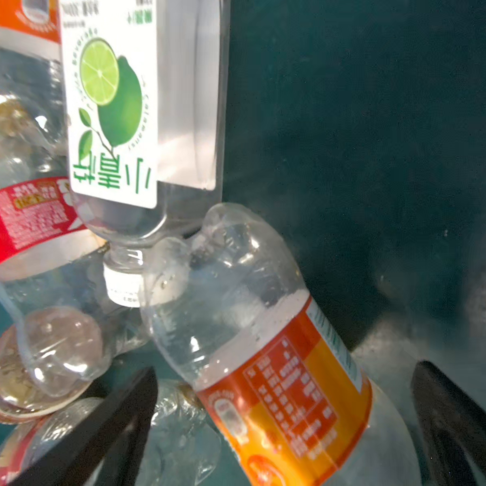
(1) Suppose the picture is mirrored left-to-right. Is the lime-label bottle at (114, 105) then to the left or right of the orange-label bottle at (285, 391)?
A) right
B) left
Solution: A) right
(2) With the camera's leftward direction counted as positive, is the sideways correction the gripper needs to line up with the lime-label bottle at (114, 105) positive or negative?
A) negative
B) positive
Solution: B) positive
